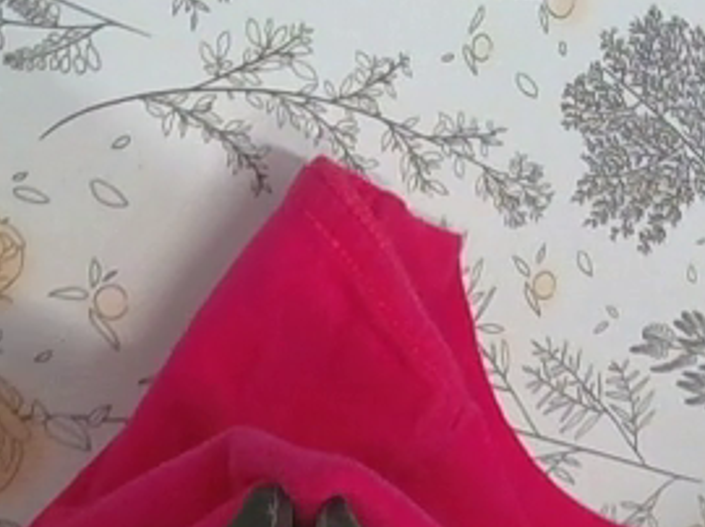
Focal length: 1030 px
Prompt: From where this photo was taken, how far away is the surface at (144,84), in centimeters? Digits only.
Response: 22.1

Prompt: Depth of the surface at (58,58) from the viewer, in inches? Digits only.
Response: 8.4

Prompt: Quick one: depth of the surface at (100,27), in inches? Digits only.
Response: 8.5

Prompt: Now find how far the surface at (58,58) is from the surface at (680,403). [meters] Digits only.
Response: 0.202

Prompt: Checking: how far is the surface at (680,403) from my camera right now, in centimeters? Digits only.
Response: 30.7

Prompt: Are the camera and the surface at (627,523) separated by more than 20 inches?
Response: no

